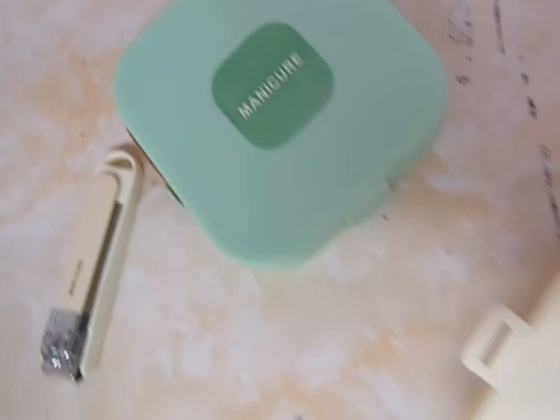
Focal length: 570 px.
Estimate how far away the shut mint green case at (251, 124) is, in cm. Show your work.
Actual span ≈ 10.9 cm
Opposite edges: (175, 193), (389, 2)
Span in the image = √((389 - 175)² + (193 - 2)²) = 287 px
Depth = focal length · actual span / span in the image = 570 · 10.9 / 287 = 21.6 cm
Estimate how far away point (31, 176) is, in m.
0.26
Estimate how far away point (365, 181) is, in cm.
21.0
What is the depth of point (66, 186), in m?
0.26
